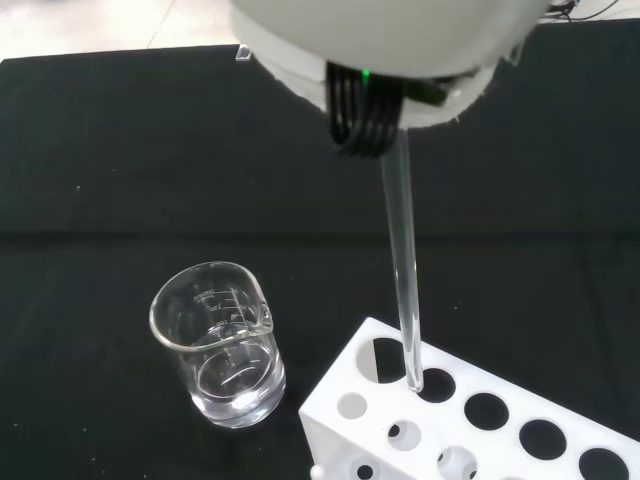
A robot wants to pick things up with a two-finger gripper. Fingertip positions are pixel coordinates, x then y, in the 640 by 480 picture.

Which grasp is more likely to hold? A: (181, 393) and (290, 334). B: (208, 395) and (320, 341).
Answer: A

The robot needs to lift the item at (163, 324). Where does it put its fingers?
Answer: [[148, 361], [281, 302]]

